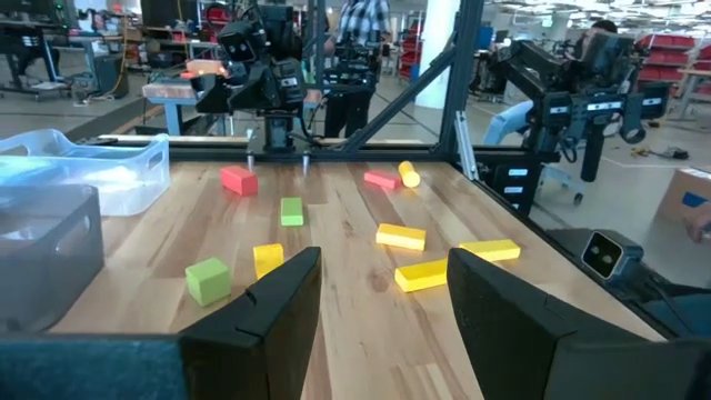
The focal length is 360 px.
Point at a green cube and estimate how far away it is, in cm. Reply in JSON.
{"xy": [206, 273], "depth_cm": 33.8}
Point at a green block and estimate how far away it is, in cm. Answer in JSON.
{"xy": [292, 209], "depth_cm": 51.2}
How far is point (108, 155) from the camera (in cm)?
57.0
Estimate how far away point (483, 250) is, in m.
0.444
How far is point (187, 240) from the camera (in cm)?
44.1
